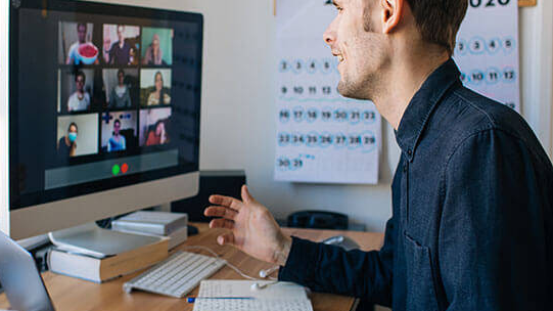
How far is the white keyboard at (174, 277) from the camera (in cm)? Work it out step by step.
Edge pixels: (123, 287), (225, 262)
Physical size ~ 25.3 cm
Size in pixels = sqrt((225 - 123)**2 + (287 - 262)**2) = 105 px
Focal length ~ 540 px
Depth = focal length * physical size / size in pixels = 540 * 25.3 / 105 = 130.1 cm
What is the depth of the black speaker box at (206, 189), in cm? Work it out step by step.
Edge pixels: (237, 170), (189, 221)
Physical size ~ 24.3 cm
Size in pixels = sqrt((237 - 189)**2 + (221 - 170)**2) = 70 px
Depth = focal length * physical size / size in pixels = 540 * 24.3 / 70 = 187.5 cm
